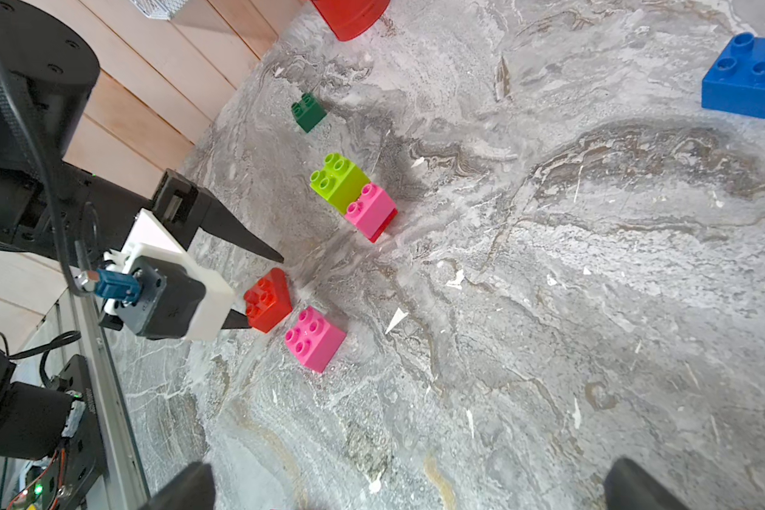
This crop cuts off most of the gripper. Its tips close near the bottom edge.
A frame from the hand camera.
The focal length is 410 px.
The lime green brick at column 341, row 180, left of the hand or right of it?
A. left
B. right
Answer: A
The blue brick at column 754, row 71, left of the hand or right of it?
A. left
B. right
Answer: B
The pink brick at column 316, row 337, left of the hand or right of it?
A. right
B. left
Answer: B
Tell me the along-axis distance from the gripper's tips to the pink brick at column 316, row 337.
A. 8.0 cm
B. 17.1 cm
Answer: B
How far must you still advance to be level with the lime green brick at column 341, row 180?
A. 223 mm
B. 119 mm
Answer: A
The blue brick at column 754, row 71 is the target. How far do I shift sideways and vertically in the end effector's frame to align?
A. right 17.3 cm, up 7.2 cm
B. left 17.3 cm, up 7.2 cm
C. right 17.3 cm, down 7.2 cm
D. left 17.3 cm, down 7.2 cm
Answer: A
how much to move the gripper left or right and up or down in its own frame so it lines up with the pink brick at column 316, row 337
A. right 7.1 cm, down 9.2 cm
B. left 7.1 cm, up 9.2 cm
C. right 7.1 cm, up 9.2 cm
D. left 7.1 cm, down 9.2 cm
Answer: D
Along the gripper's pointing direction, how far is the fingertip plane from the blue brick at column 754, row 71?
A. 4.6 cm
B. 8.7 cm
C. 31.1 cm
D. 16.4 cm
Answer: D
